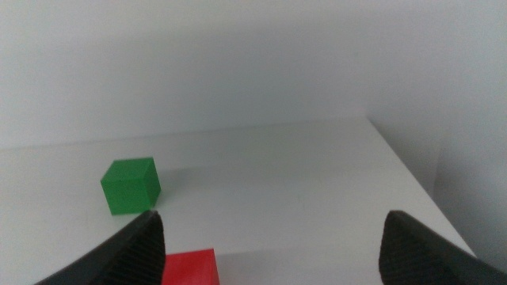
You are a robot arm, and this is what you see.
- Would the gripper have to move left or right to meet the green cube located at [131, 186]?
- Left
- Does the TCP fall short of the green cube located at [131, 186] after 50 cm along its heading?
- Nope
